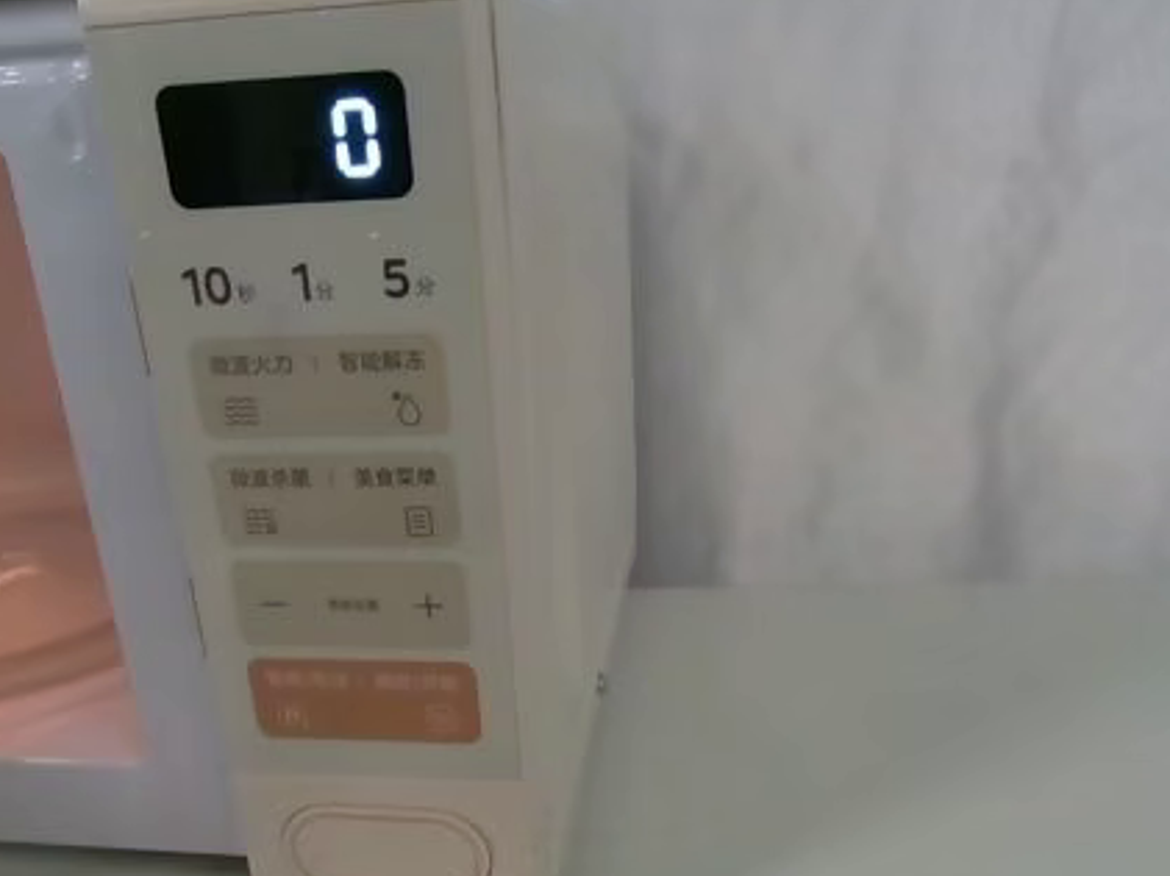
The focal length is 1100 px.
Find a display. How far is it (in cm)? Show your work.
Location: (290, 140)
Opposite edges: (162, 148), (406, 133)
Size in pixels = √((406 - 162)² + (148 - 133)²) = 244 px
Real size ≈ 5.1 cm
Distance = focal length × real size / size in pixels = 1100 × 5.1 / 244 = 23.0 cm
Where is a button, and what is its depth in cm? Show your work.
Location: (393, 849)
Opposite edges: (286, 845), (491, 858)
Size in pixels = √((491 - 286)² + (858 - 845)²) = 205 px
Real size ≈ 5.6 cm
Distance = focal length × real size / size in pixels = 1100 × 5.6 / 205 = 30.0 cm
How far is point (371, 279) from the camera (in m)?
0.228
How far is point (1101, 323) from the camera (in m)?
0.539
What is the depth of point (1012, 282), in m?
0.537
